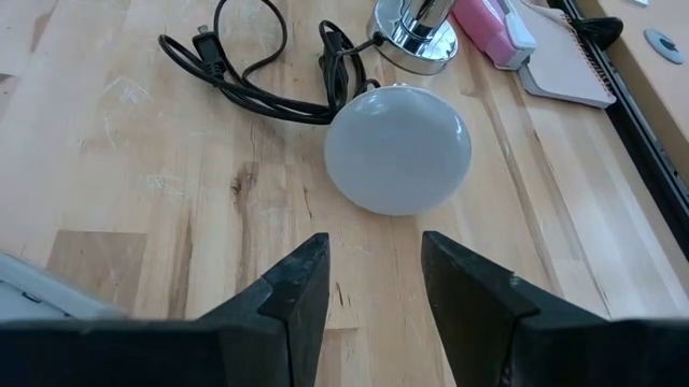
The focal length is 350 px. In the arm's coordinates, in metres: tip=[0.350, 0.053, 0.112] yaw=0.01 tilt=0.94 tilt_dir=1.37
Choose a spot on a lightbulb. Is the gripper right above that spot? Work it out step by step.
Lightbulb: at (398, 152)
Where the gripper would land: (302, 326)
Offset right in the picture ≈ 0.046 m
Offset up in the picture ≈ 0.102 m
Picture right, in the arm's axes = (cos(yaw), sin(yaw)) = (cos(0.01), sin(0.01)) = (1.000, 0.010)
Picture up, in the arm's axes = (-sin(yaw), cos(yaw)) = (-0.010, 1.000)
Move = offset right × picture right + offset up × picture up = 0.046 × (1.000, 0.010) + 0.102 × (-0.010, 1.000) = (0.045, 0.102) m
Target = tip + move = (0.350, 0.053) + (0.045, 0.102) = (0.395, 0.155) m
Distance to move = √(0.045² + 0.102²) = 0.111 m
Lined up (within 0.02 m)? 0.111 ≥ 0.02, so no
